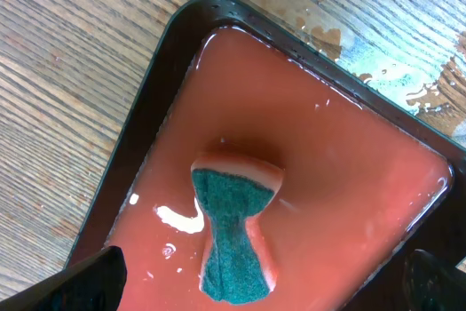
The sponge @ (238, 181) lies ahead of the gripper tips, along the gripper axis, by 6.7 centimeters.
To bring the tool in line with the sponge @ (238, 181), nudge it left.
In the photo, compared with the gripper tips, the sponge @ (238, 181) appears higher.
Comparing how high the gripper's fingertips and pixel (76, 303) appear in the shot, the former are higher.
